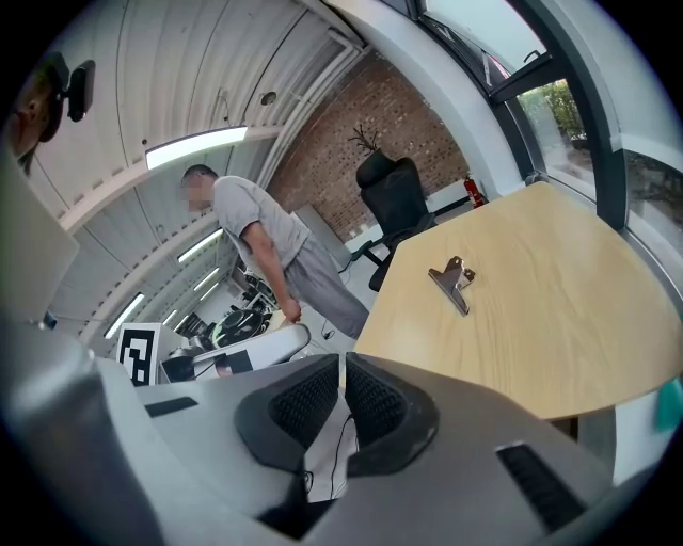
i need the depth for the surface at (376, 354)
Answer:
I'd say 33.6 cm.
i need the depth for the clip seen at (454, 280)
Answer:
I'd say 30.6 cm.
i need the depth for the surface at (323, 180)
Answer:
I'd say 276.9 cm.
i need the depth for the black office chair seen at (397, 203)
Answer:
I'd say 106.6 cm.
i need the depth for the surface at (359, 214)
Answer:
I'd say 295.8 cm.
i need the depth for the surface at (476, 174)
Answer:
I'd say 146.8 cm.
